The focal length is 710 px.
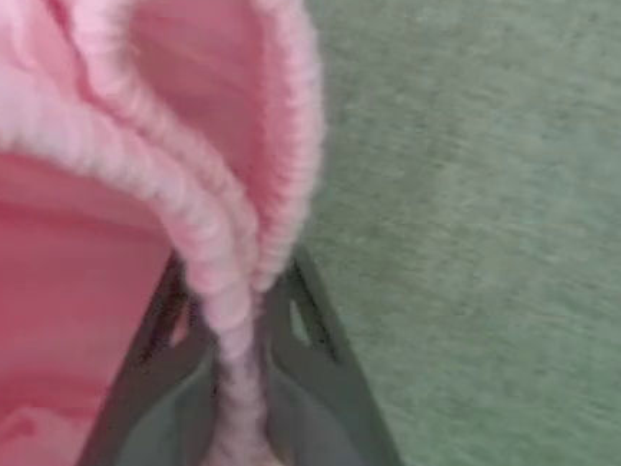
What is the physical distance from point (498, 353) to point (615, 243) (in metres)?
0.024

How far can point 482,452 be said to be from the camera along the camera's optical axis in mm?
117

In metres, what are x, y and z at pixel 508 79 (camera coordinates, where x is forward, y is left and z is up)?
(0.111, -0.031, 0.024)

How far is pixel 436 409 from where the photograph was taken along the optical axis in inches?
4.59

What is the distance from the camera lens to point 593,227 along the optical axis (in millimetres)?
112

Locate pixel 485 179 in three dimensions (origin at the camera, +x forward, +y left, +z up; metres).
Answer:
(0.113, -0.027, 0.008)

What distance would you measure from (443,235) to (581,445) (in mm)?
38

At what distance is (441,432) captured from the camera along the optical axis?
0.117m

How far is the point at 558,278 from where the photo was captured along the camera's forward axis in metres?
0.113

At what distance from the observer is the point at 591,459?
115 mm

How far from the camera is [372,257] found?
0.377ft

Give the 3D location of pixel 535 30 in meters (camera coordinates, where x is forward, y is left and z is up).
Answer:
(0.110, -0.035, 0.031)

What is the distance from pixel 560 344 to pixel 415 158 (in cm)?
3.6

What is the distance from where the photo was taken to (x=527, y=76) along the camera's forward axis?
111 mm

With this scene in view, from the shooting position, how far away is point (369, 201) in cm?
11.4
